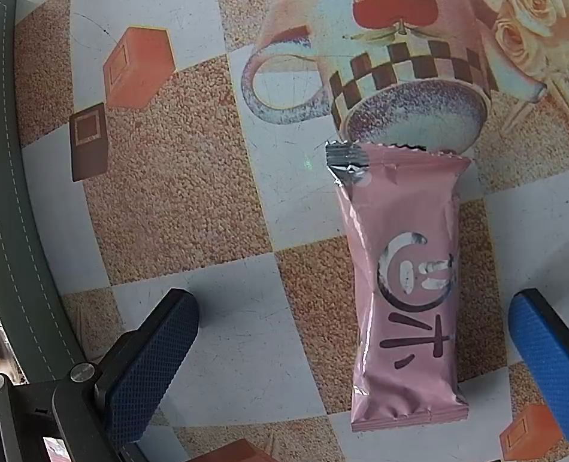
With pixel (463, 443) set to zero depth, pixel (151, 427) sits at 2 cm.
Measured from the camera, the closer of pixel (206, 432) and pixel (456, 282) is pixel (456, 282).
Judging by eye, pixel (479, 255) is 10 cm from the camera.
Pixel (244, 342) sits 12 cm from the camera.
